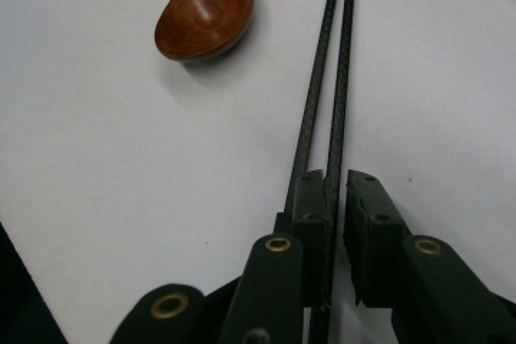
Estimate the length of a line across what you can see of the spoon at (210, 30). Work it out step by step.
Real size ≈ 4.0 cm
Edges: (155, 30), (244, 30)
Size in the image = 244 − 155 = 89 px
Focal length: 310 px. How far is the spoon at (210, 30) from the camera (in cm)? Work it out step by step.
Distance from the camera = focal length × real size / size in the image = 310 × 4.0 / 89 = 13.9 cm
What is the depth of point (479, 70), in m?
0.131
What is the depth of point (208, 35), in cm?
13.9
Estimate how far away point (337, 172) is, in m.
0.100
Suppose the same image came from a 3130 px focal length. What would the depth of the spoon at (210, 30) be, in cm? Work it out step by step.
Distance from the camera = focal length × real size / size in the image = 3130 × 4.0 / 89 = 140.7 cm
